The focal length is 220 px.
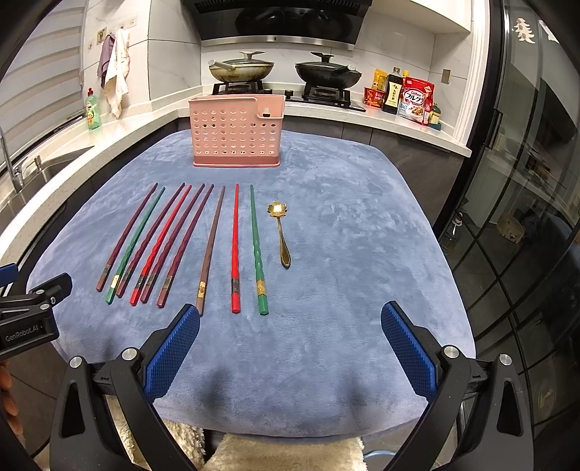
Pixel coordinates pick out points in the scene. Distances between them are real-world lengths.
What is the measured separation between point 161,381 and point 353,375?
16.8 centimetres

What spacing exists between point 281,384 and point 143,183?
0.43m

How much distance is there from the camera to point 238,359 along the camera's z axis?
0.585 ft

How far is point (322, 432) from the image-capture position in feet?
0.44

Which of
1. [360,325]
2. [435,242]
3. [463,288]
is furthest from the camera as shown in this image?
[463,288]

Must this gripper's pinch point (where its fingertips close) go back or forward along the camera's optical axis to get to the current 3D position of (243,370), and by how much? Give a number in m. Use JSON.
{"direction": "forward", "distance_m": 0.043}

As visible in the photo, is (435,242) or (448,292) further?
(435,242)

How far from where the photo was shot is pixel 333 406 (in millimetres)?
153

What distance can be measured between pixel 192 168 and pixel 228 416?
0.44 meters

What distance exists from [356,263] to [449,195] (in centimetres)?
107.9

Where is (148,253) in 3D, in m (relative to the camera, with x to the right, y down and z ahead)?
(-0.187, 0.013, 0.251)

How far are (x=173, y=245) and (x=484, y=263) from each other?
2.05 m

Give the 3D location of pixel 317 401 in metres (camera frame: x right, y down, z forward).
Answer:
(0.022, 0.135, 0.156)

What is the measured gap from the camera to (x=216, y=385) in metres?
0.16

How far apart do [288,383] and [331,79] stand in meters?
1.07

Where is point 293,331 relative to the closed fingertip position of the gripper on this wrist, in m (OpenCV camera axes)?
(0.000, 0.048, 0.075)

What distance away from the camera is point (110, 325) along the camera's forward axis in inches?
6.83

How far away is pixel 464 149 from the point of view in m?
0.75

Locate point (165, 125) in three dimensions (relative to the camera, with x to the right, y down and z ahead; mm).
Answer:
(-482, -452, 674)

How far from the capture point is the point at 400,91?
2.840ft

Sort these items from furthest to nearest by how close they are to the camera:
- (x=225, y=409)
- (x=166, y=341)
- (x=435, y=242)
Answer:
(x=435, y=242)
(x=225, y=409)
(x=166, y=341)

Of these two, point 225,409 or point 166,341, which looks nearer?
point 166,341

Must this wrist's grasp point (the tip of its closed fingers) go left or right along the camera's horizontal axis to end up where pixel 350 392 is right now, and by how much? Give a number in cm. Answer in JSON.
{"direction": "right", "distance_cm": 5.1}

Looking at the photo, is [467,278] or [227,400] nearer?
[227,400]

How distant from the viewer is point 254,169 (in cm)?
42.9

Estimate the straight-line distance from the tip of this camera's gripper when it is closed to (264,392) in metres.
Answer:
0.10

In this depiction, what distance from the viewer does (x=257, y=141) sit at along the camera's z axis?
40.1 cm
